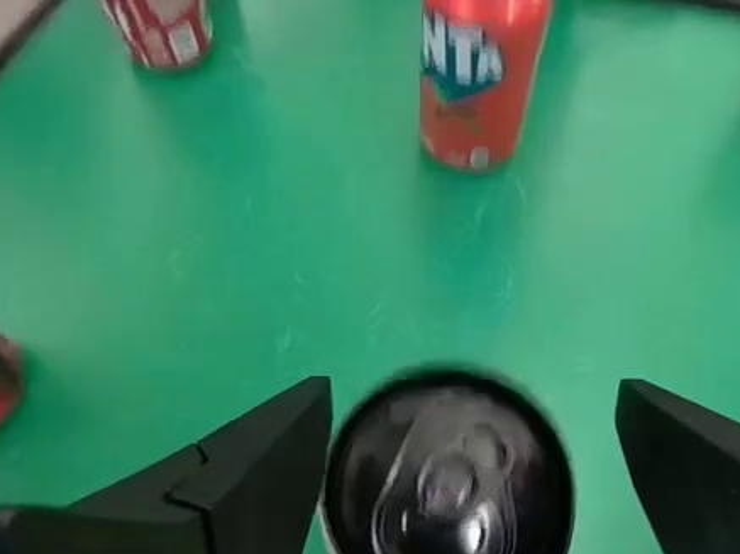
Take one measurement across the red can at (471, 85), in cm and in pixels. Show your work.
True size ≈ 6.0 cm
Opposite edges: (422, 85), (530, 85)
Size in the image = 530 - 422 = 108 px
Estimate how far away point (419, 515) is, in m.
0.106
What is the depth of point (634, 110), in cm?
38.8
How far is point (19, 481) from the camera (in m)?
0.249
